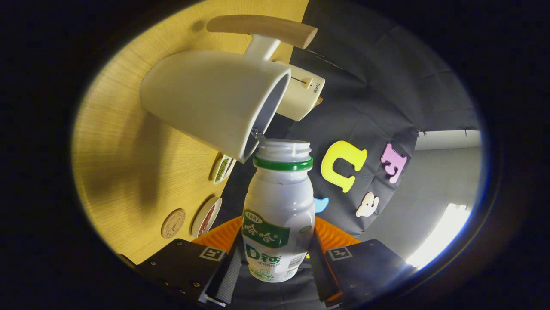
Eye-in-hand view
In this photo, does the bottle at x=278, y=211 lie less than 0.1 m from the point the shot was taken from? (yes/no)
yes

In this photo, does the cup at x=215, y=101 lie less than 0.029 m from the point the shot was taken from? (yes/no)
no

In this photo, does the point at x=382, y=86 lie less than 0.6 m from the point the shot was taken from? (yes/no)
no

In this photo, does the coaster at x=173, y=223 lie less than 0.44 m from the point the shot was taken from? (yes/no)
yes

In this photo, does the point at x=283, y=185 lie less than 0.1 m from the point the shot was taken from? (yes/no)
yes

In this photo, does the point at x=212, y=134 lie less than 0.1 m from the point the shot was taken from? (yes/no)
yes

